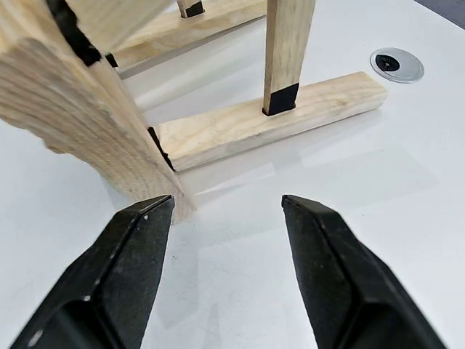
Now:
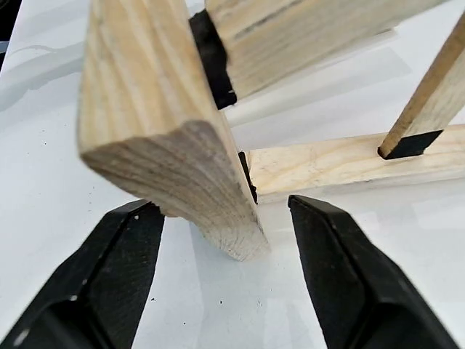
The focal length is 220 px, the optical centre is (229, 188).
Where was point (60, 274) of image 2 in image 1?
on the gripper
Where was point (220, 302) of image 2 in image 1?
hidden
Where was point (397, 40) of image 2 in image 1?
hidden
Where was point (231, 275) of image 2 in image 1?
hidden
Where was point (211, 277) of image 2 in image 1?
hidden
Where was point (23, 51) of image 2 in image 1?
out of view
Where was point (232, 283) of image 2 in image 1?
hidden
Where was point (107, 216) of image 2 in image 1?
on the gripper
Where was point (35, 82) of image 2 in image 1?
out of view
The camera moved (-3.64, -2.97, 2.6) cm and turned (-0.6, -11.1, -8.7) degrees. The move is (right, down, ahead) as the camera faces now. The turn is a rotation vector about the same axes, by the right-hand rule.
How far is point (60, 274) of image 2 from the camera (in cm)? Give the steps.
Same point in image 1: it moves with the camera, so can't triangulate
Depth by eye ~ 5.6 cm
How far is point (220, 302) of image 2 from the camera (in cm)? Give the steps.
Same point in image 1: hidden, so can't triangulate
Depth by eye ~ 15.1 cm
